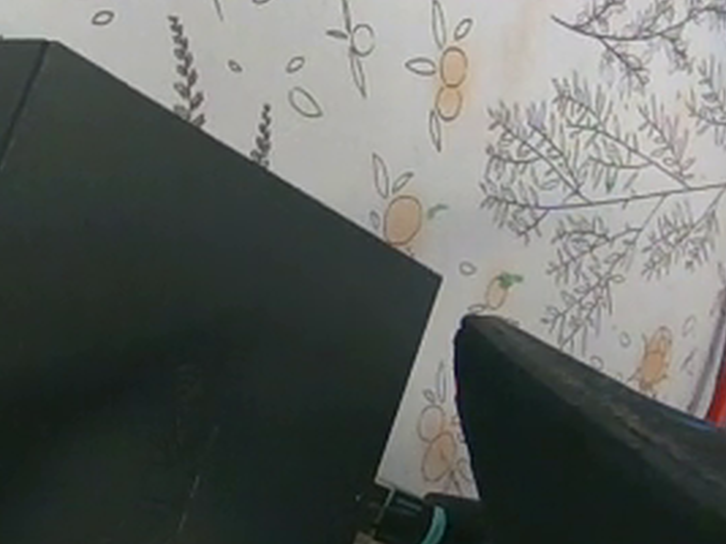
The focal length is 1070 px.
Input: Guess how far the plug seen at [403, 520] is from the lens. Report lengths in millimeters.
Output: It's 229 mm away.
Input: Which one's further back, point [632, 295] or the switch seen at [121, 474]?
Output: The more distant is point [632, 295].
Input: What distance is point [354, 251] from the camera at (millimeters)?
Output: It's about 189 mm away.
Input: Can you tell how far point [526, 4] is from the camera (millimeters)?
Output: Roughly 263 mm from the viewpoint.
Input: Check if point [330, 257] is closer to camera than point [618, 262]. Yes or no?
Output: Yes.
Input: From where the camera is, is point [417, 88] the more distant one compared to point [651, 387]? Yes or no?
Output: No.
